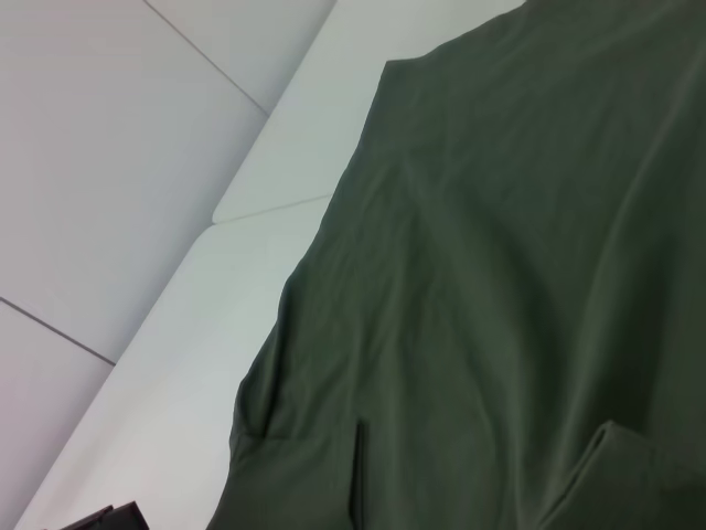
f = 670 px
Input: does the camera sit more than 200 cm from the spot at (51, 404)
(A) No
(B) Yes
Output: A
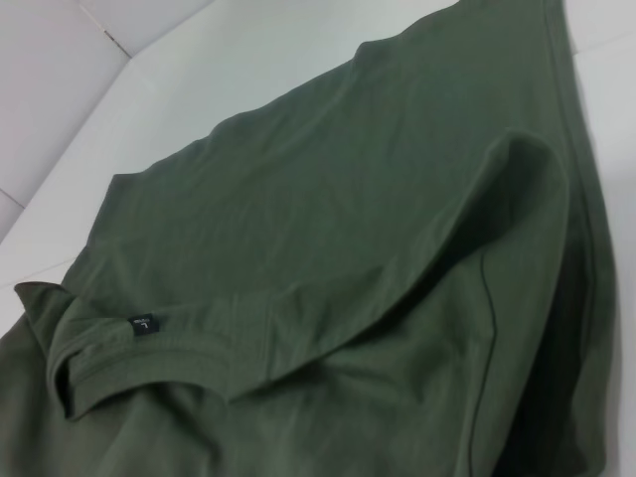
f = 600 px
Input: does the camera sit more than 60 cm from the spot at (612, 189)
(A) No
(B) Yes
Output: A
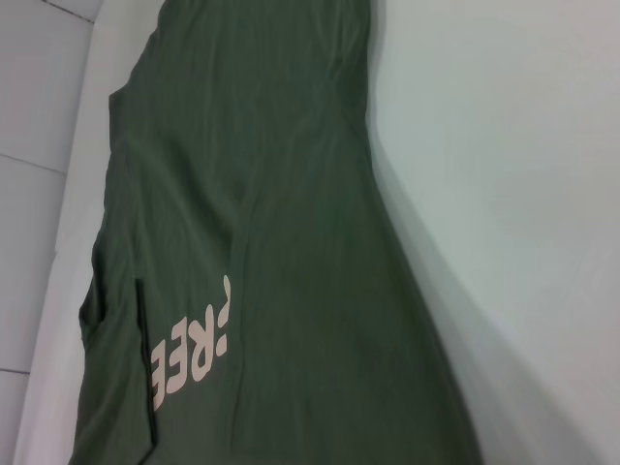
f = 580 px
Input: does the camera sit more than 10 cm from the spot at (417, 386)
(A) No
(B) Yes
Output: B
